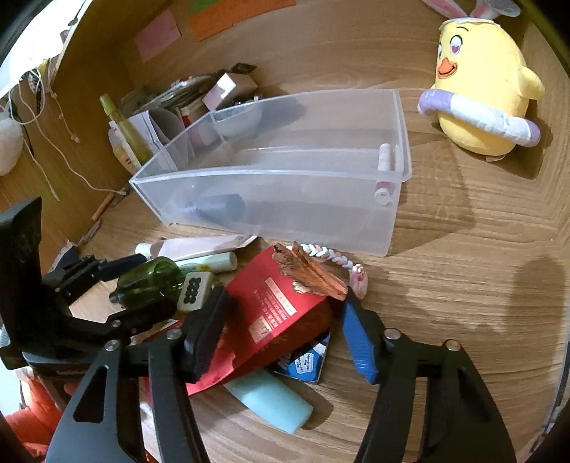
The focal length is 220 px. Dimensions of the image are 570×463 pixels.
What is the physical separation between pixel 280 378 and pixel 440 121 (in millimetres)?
294

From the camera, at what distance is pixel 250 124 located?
270mm

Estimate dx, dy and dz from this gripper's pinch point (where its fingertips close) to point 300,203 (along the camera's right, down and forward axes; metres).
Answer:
(0.011, -0.057, 0.004)

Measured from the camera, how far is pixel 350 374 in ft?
0.335

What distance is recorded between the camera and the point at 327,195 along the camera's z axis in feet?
0.385

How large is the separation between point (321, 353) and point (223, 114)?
12.00 inches

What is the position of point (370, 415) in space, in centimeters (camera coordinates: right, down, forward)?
(4.8, 9.7, 8.2)

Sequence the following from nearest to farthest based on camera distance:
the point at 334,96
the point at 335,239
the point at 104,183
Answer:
the point at 335,239 < the point at 334,96 < the point at 104,183

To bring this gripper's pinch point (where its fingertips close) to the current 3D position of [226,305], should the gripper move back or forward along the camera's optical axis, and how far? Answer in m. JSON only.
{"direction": "back", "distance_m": 0.021}

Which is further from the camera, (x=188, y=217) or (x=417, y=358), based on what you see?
(x=188, y=217)

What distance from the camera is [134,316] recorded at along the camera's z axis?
0.117m

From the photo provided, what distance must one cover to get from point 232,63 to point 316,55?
0.158 metres

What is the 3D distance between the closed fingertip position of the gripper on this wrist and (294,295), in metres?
0.026

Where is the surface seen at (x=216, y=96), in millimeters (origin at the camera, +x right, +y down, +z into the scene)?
(-108, -236, 304)

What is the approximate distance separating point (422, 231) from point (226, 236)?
165mm

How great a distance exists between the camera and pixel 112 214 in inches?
14.30

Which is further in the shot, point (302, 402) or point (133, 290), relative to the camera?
point (133, 290)

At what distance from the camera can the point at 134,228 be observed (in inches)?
11.30

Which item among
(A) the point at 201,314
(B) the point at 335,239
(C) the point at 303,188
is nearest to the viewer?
(A) the point at 201,314

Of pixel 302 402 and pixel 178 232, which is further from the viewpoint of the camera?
pixel 178 232

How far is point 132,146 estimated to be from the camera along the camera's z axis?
0.329 metres

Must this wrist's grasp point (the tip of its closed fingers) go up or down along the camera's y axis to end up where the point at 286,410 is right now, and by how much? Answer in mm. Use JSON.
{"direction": "down", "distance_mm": 54}

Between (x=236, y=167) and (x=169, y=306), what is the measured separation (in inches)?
4.30

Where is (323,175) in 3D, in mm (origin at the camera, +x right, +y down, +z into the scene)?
(21, -31, 106)

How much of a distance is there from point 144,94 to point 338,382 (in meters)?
0.652

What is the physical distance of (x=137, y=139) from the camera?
13.02 inches

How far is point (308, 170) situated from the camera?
10.7 centimetres
